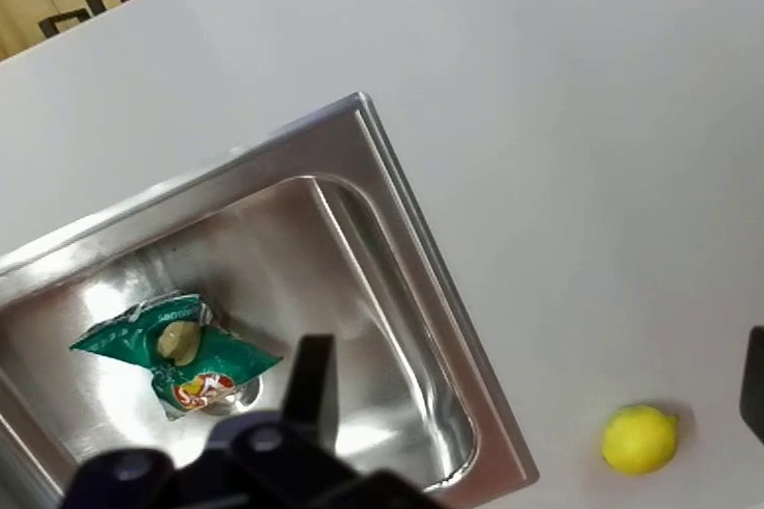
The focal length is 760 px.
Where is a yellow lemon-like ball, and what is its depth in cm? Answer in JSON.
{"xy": [637, 447], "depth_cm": 60.8}
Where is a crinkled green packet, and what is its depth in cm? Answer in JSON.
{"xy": [227, 362], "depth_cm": 64.9}
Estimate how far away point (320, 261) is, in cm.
66.1
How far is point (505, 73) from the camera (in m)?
0.521
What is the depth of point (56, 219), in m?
0.531
